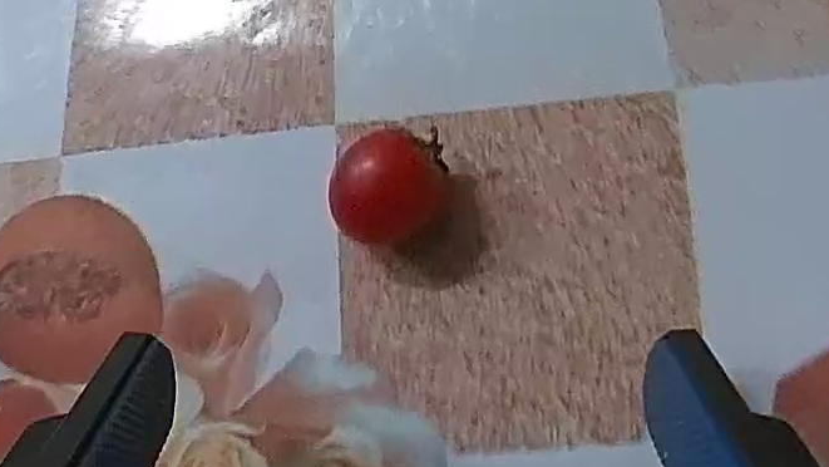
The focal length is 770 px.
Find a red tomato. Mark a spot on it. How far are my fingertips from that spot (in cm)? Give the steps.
Where the fingertips would meet: pixel (412, 356), depth ≈ 12.9 cm
Red tomato: pixel (384, 186), depth ≈ 13.1 cm
Forward = object depth - fingertip depth = 13.1 - 12.9 = 0.2 cm
Right of the fingertips ≈ -0.5 cm
Down from the fingertips ≈ -2.9 cm
Total distance = √(forward² + right² + down²) = √(0.2² + (-0.5)² + (-2.9)²) = 2.9 cm
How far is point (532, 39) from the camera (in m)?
0.149
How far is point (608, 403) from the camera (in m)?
0.128
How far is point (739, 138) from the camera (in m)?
0.135
